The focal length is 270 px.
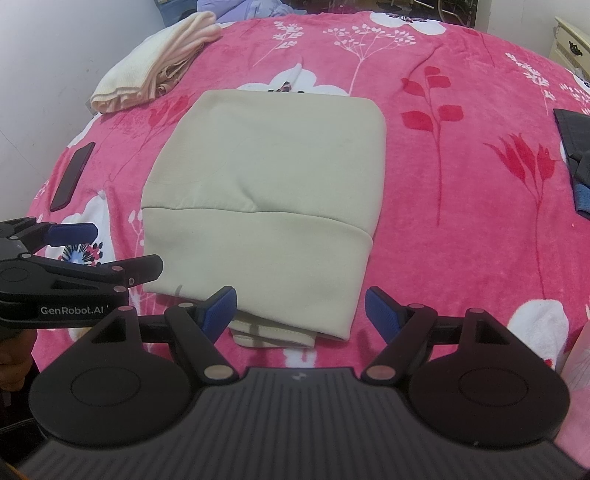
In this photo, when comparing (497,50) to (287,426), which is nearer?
(287,426)

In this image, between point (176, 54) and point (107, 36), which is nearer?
point (176, 54)

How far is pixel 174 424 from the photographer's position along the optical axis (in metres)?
0.04

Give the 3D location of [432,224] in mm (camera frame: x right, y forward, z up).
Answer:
(137, 259, 6)

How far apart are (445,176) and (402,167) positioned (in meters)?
0.05

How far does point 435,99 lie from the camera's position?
34.7 centimetres

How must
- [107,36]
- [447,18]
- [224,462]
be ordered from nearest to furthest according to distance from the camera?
[224,462]
[107,36]
[447,18]

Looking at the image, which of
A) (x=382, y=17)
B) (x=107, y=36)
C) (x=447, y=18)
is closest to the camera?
(x=382, y=17)

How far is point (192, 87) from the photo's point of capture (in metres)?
0.50

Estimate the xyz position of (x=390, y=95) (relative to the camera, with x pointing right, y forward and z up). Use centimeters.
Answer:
(14.2, 37.0, 20.5)

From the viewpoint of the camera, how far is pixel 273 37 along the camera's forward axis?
55.9 centimetres

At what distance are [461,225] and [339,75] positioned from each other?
0.33 meters

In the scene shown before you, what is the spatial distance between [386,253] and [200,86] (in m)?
0.49

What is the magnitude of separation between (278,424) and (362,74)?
0.49 metres

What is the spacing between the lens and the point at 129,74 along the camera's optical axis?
43.6 centimetres

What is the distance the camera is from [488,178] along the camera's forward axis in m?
0.27

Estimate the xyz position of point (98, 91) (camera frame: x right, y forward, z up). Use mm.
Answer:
(-459, 457, 320)

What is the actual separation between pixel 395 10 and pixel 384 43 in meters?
1.77

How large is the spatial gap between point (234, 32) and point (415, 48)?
0.49 m

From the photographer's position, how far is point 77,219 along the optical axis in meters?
0.37

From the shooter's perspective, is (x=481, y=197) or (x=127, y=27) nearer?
(x=481, y=197)

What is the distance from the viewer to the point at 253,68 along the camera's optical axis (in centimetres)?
49.7

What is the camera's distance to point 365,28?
51.9 cm
